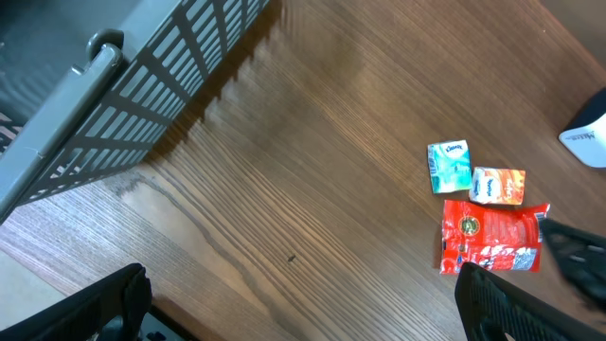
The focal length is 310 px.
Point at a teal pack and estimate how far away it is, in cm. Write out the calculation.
Location: (449, 152)
Endpoints: (446, 142), (453, 191)
Size in pixels = √((453 - 446)² + (191 - 142)²) = 49 px
True size ≈ 7.1 cm
Depth = focal length × true size / size in pixels = 310 × 7.1 / 49 = 44.9 cm
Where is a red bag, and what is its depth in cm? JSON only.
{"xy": [490, 237], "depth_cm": 44.7}
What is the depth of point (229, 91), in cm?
42.7
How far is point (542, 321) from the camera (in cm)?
6.1
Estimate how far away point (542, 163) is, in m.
0.49
